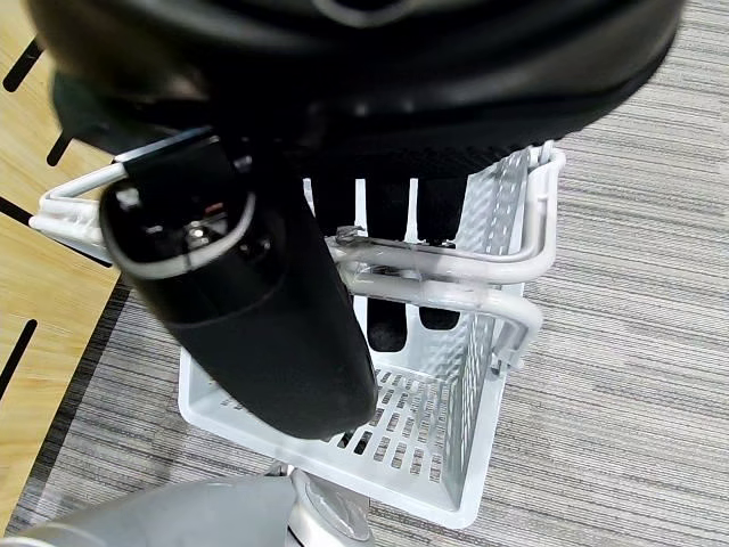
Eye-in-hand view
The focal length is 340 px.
Quick one: depth of the spot at pixel (343, 236)? In mm, please. Return JSON.
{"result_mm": 101}
Can you tell how far the spot at pixel (119, 460) is from the camera? In mm, please. Return JSON.
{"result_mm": 622}
How far away does the spot at pixel (505, 298) sit from the point where this was shot? In mm, please. Return JSON.
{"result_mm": 96}
Estimate how far from the lens the spot at pixel (650, 382) is. In mm, please. Return JSON.
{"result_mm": 580}
How far into the scene is the spot at pixel (23, 506), counting from the camera? In mm, please. Return JSON.
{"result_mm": 570}
What distance is the spot at pixel (50, 457) from the camera at? In mm, please. Return JSON.
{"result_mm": 618}
More than 360 mm between the camera and the spot at pixel (122, 365)? Return JSON.
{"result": true}
